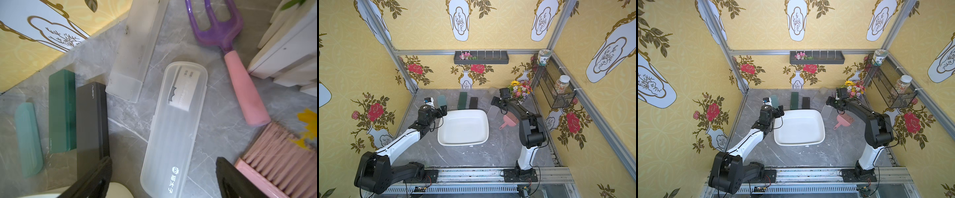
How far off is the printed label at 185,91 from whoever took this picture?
19.9 cm
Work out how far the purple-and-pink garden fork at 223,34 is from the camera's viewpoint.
17.9 cm
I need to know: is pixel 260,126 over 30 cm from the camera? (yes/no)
no
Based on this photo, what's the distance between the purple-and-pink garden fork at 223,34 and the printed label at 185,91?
10.2 cm
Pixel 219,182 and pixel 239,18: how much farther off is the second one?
8.3 cm
